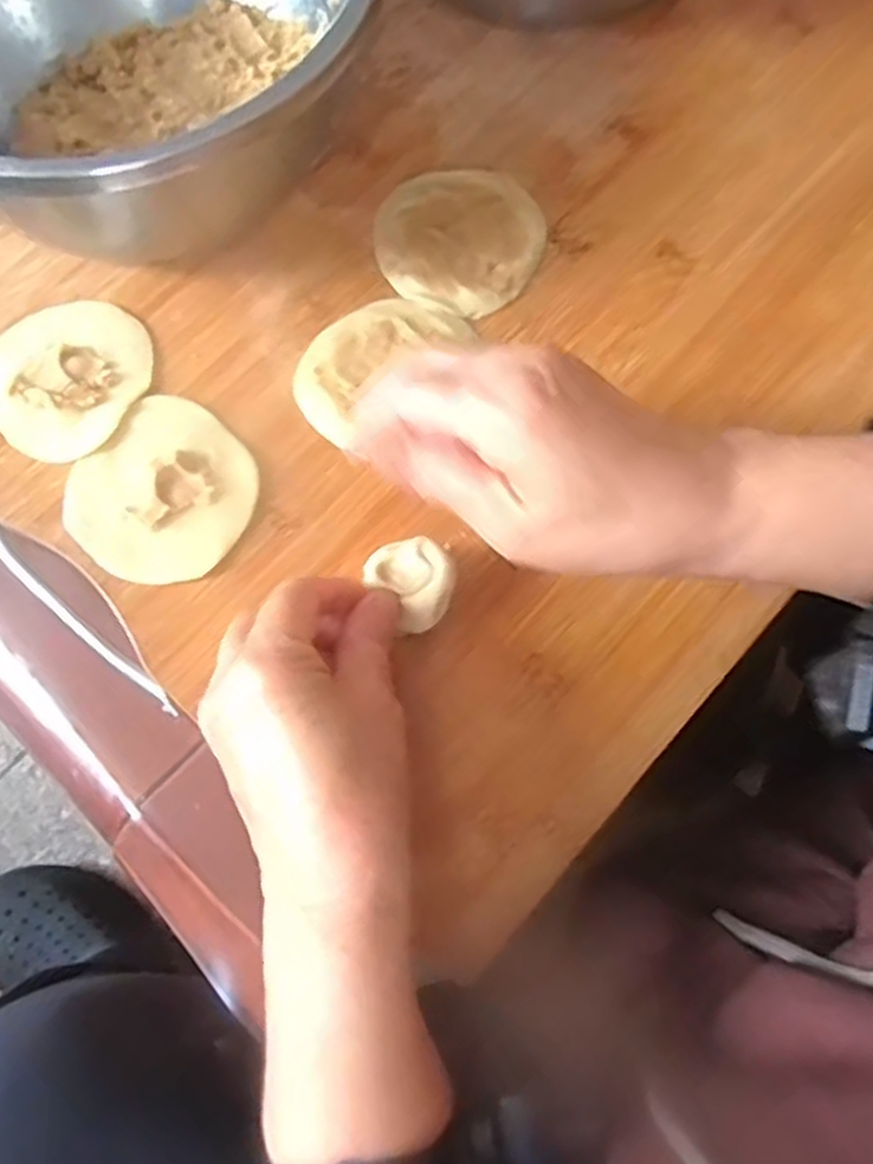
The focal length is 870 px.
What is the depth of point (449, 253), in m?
0.41
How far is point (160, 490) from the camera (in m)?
0.37
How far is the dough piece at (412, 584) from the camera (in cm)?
34.3
